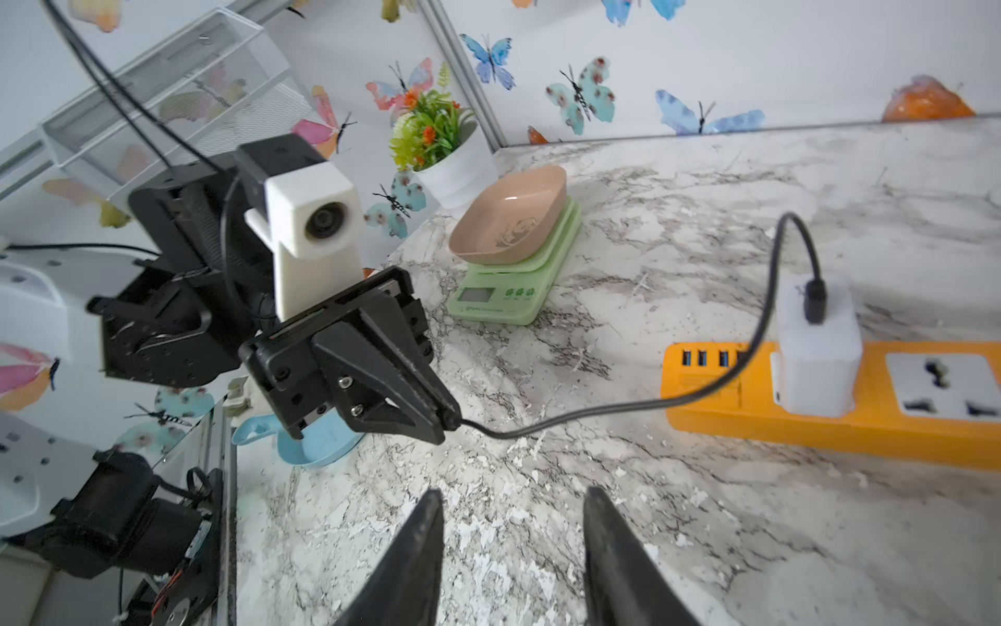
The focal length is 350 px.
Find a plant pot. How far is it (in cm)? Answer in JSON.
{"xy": [464, 175], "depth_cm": 53.2}
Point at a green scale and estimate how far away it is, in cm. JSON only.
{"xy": [502, 294], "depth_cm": 40.2}
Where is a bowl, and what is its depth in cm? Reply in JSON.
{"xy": [505, 225], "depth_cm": 45.9}
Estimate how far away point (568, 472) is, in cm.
26.1
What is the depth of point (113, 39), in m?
0.477
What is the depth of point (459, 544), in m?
0.268
